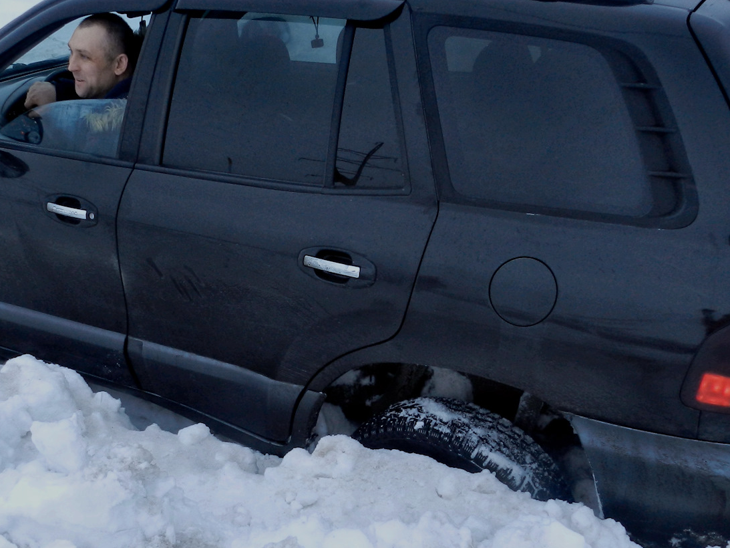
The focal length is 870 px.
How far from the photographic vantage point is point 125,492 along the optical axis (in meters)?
2.36

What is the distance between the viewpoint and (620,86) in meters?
2.25

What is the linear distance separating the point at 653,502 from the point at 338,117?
140 centimetres

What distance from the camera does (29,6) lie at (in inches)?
489

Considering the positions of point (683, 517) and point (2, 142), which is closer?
point (683, 517)

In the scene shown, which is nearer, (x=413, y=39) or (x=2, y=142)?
(x=413, y=39)

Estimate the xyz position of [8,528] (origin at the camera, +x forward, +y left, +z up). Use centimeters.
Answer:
(225, 96, -68)

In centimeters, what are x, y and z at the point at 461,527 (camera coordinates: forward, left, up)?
(238, -26, -70)

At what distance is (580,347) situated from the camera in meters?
2.32

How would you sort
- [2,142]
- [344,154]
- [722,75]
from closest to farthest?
[722,75] < [344,154] < [2,142]

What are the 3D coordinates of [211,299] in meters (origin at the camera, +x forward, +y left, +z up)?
(2.86, 0.51, -0.09)

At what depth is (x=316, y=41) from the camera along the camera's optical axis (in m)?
2.66

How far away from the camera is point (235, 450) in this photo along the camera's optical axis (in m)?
3.00

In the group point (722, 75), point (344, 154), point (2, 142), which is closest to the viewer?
point (722, 75)

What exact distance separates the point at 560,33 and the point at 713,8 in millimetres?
398

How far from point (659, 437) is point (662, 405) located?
94 millimetres

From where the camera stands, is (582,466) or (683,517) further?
(582,466)

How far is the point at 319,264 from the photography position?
8.59ft

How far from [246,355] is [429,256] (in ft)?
2.52

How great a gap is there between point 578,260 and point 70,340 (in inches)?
75.7

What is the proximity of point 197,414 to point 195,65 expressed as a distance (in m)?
1.22

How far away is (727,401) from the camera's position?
87.1 inches

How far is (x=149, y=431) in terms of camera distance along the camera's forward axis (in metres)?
3.05
